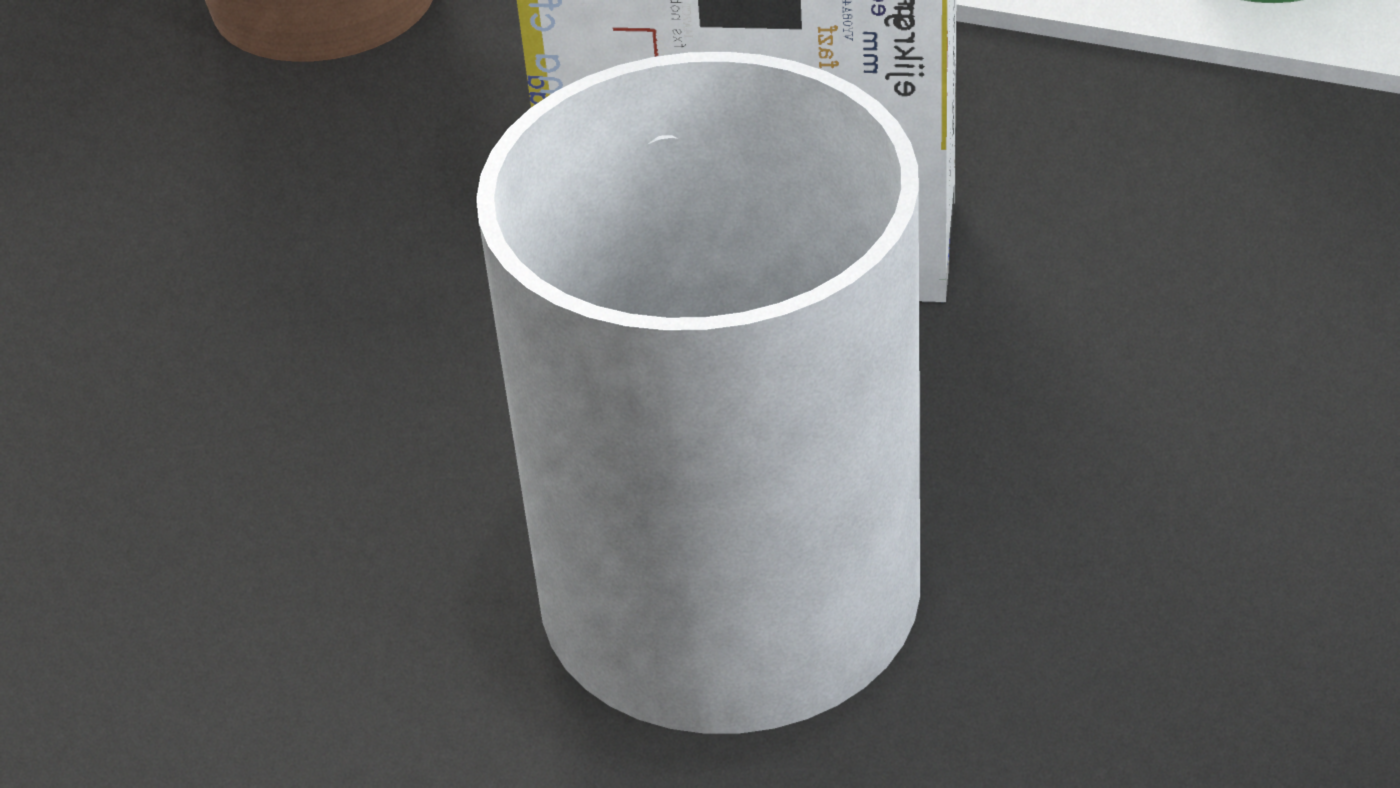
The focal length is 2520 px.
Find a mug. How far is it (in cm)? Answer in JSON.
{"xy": [721, 434], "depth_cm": 43.4}
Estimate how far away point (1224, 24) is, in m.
0.639
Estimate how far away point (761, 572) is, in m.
0.459
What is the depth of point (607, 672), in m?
0.489
